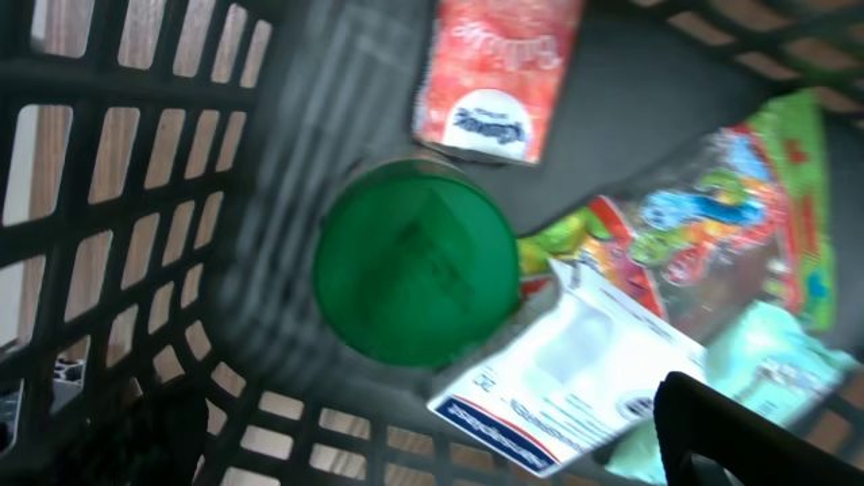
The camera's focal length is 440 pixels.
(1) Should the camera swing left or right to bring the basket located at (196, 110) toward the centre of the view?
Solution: Left.
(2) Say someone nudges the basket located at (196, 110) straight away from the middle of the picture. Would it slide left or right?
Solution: Left.
